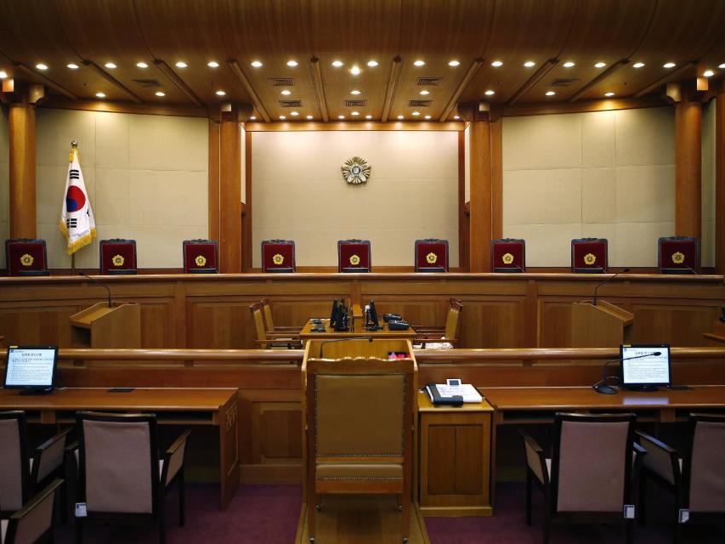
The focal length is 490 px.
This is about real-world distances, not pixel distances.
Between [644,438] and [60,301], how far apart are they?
219 inches

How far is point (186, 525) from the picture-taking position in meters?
2.57

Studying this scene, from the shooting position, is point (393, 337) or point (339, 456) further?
point (393, 337)

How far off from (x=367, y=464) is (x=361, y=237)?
7.52 m

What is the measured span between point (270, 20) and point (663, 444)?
17.7 feet

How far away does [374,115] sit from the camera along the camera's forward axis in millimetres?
9114

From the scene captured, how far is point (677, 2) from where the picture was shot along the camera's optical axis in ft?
17.5

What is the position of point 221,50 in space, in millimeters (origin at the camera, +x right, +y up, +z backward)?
(-1740, 2729, -6022)

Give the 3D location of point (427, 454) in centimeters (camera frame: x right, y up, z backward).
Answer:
(35, -97, -261)

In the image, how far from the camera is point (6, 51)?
594 centimetres

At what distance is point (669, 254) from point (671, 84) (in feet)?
8.91

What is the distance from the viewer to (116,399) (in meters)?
2.74

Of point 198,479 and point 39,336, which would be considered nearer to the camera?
point 198,479

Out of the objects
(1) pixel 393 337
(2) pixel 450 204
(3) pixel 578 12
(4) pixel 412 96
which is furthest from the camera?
(2) pixel 450 204

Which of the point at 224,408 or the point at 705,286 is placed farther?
the point at 705,286

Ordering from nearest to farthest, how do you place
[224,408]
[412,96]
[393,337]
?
[224,408], [393,337], [412,96]

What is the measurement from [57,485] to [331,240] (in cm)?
785

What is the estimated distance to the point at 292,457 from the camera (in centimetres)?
303

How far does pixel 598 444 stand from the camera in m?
2.23

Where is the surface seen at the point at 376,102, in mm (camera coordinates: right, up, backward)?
(243, 2879, -8341)

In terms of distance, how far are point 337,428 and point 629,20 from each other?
5750mm

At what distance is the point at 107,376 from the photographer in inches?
119

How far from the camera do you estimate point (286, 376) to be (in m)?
3.00
